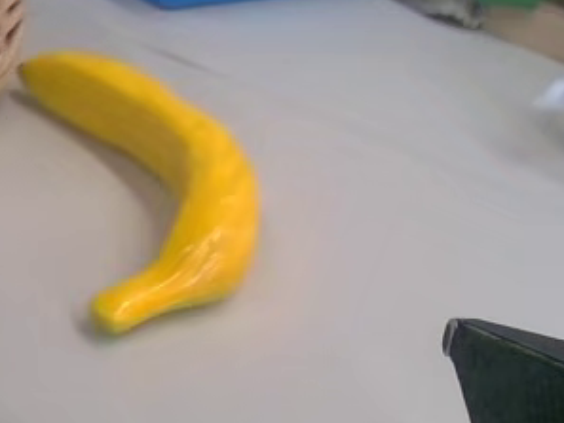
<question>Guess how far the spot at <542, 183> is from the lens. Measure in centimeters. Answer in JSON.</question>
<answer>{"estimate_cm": 43}</answer>
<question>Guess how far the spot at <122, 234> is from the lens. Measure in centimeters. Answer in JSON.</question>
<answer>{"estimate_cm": 27}</answer>
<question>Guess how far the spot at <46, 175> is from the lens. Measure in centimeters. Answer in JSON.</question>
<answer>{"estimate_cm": 28}</answer>
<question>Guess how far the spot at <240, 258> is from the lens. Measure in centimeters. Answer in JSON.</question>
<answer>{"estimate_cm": 24}</answer>
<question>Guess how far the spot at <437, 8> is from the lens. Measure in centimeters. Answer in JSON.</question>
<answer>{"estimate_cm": 67}</answer>
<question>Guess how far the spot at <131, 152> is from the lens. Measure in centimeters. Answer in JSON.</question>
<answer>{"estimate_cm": 30}</answer>
